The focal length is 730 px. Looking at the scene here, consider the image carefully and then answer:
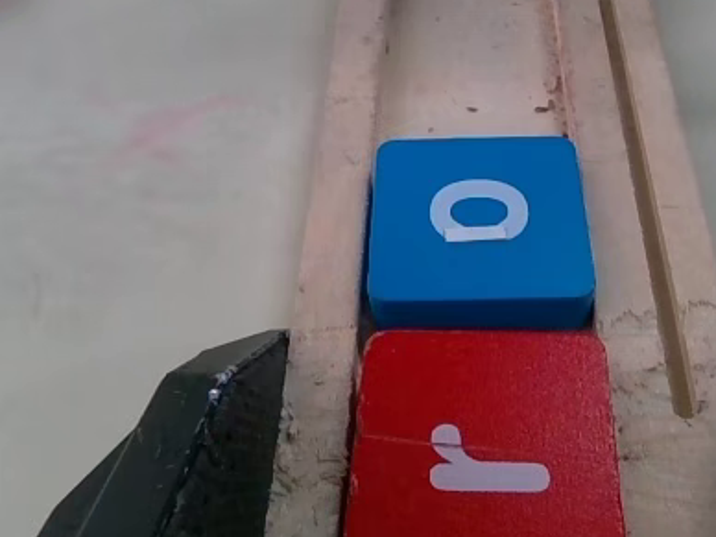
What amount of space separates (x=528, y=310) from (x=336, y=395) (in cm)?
2.8

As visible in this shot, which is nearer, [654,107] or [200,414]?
[200,414]

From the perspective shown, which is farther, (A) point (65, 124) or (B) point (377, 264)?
(A) point (65, 124)

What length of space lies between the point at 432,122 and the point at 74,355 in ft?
0.221

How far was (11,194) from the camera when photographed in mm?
124

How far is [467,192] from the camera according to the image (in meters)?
0.107

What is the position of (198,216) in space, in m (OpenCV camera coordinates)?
(-0.025, -0.008, 0.117)

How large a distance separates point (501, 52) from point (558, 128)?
23 millimetres

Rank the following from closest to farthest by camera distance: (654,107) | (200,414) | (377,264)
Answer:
1. (200,414)
2. (377,264)
3. (654,107)

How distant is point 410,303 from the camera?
0.096m

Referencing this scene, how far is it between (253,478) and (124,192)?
0.058 m

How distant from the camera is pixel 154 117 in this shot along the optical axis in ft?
0.435

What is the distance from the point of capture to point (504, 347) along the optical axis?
91mm

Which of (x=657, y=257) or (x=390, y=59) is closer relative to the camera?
(x=657, y=257)

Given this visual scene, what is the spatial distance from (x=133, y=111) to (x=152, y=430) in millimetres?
74

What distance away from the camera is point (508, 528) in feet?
0.251

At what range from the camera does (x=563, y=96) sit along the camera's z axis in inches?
4.94

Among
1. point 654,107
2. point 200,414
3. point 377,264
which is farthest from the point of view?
point 654,107

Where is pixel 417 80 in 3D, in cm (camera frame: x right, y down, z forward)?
(1.1, -3.4, 13.3)

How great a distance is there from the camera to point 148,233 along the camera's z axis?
0.380 feet

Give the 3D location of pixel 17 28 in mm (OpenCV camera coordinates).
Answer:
(-66, -47, 150)

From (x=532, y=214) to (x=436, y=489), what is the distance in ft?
0.144

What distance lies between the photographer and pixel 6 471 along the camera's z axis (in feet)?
0.297
